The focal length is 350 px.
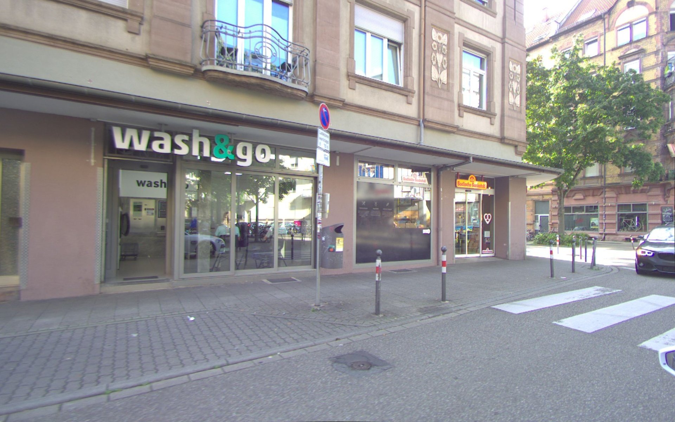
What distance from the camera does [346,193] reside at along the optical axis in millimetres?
8874

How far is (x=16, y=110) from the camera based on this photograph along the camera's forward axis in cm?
557

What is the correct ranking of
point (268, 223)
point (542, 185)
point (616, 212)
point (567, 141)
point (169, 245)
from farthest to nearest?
1. point (542, 185)
2. point (616, 212)
3. point (567, 141)
4. point (268, 223)
5. point (169, 245)

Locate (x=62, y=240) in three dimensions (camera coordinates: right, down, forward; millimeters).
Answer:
(-4709, 431, 5867)

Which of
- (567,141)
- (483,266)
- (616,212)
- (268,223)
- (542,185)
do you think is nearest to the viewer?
(268,223)

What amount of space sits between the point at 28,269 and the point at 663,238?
15.0m

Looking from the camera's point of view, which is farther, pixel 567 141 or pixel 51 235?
pixel 567 141

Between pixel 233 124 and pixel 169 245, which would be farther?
pixel 169 245

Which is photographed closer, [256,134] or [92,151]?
[92,151]

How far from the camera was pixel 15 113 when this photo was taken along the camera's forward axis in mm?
5551

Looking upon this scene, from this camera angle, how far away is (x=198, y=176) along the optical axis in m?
7.31

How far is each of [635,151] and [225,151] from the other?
28.8m

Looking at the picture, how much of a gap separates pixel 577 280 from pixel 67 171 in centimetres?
1082

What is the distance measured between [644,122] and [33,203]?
30381 mm

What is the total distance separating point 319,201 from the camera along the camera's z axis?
572cm

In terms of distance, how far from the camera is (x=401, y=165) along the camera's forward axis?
11.2 meters

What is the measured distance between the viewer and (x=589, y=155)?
85.8ft

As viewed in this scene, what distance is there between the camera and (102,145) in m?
6.54

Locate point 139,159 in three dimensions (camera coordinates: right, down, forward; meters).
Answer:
(-4.00, -1.03, 6.90)

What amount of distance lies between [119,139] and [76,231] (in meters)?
1.70

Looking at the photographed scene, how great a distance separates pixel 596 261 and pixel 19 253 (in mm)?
16155

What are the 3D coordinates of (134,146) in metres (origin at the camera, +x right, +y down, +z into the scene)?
(-3.60, -1.12, 6.05)

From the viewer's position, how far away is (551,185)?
3301cm
